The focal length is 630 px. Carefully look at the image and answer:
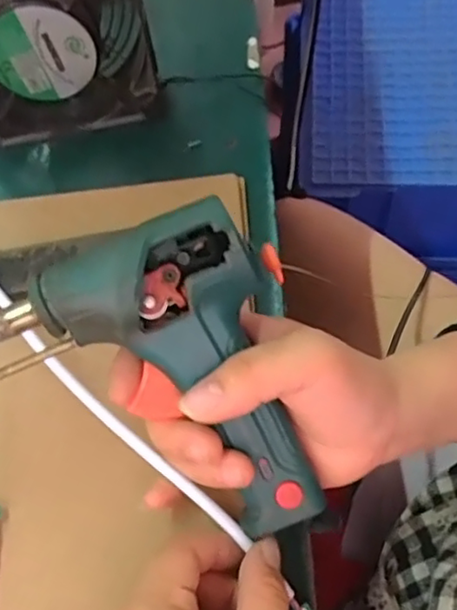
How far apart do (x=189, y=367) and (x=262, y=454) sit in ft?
0.160

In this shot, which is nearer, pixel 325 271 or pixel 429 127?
pixel 325 271

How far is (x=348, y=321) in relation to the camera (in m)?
0.533

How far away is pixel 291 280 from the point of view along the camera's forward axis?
538mm

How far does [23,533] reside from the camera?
0.299 m

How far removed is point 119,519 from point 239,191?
0.202 metres

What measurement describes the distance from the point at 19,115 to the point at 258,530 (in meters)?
0.298

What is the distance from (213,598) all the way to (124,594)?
0.053 metres

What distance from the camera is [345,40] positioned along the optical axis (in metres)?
0.913

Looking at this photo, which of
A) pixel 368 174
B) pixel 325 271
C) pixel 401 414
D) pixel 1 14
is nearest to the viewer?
pixel 401 414

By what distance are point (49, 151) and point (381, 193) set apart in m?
0.473

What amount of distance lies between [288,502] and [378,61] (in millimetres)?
756

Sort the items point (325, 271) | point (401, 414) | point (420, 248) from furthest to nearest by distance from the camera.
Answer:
point (420, 248)
point (325, 271)
point (401, 414)

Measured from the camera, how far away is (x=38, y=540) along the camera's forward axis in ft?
0.978

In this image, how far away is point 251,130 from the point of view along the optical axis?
411 millimetres

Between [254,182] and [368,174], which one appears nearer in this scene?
[254,182]

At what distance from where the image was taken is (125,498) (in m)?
0.311

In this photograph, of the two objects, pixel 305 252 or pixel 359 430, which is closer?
pixel 359 430

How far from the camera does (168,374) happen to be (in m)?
0.257

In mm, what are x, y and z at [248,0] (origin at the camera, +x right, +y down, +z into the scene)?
(13, -208, 470)

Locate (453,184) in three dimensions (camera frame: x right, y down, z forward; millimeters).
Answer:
(267, -139, 782)

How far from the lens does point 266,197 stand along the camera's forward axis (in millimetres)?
390

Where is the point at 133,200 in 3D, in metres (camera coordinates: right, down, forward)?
(-0.057, -0.061, 0.388)
